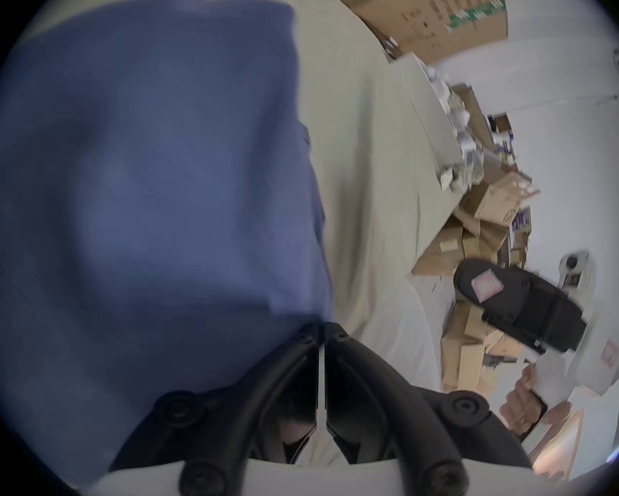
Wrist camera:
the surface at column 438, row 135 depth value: 354 mm.
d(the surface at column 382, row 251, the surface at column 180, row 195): 169 mm.
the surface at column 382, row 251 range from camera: 186 mm.
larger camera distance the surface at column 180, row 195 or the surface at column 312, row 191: The surface at column 312, row 191.
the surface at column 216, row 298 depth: 93 mm.
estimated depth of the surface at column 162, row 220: 81 mm.
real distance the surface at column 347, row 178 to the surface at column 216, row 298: 132 mm.
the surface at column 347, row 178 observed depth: 161 mm.
